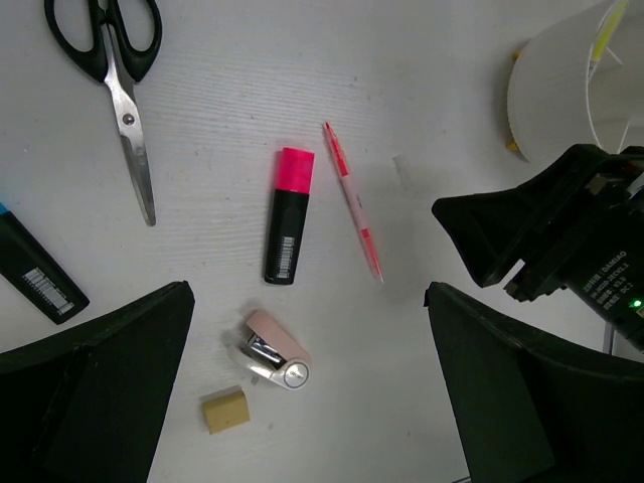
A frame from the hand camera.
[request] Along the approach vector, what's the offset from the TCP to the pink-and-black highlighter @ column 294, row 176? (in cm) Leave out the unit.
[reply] 15
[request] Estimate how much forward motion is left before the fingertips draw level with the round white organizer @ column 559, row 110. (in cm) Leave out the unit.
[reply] 21
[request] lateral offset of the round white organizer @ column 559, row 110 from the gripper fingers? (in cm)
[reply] 20 to the right
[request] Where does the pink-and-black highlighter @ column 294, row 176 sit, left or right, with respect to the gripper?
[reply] left
